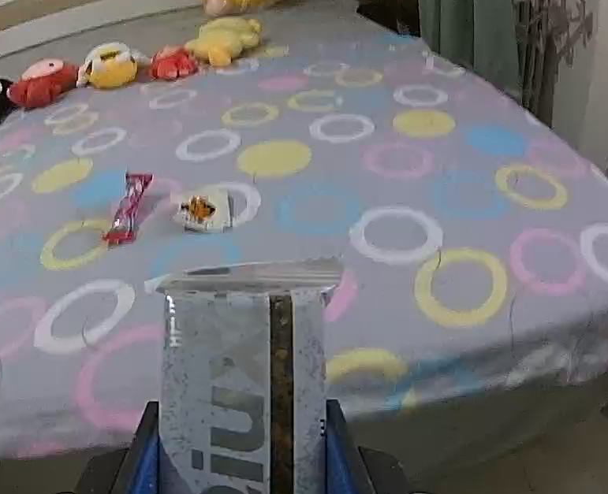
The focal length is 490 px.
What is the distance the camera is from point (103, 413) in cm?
37.0

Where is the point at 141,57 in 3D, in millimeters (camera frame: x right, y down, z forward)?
(-421, -524, 1192)

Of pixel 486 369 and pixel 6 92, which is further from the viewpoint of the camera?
pixel 6 92

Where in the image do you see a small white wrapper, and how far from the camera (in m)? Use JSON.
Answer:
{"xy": [203, 210], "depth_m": 0.594}

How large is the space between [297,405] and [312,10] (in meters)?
1.78

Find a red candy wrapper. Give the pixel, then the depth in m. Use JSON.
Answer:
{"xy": [128, 206], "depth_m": 0.590}

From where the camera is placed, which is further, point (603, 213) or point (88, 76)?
point (88, 76)

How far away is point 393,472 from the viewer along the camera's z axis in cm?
8.7

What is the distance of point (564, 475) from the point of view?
71.8 cm

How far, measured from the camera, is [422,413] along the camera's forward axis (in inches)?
16.16

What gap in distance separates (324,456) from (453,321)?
354 mm

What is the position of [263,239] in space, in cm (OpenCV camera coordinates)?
(-4.5, -0.9, 54.7)

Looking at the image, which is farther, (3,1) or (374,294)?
(3,1)

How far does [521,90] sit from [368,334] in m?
1.19

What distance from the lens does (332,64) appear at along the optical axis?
42.61 inches

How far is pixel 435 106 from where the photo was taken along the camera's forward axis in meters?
0.83

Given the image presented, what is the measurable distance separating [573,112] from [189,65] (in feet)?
3.63

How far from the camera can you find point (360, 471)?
87 mm

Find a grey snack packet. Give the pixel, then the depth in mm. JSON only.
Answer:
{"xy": [244, 447], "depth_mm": 98}

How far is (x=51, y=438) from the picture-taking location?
0.36m
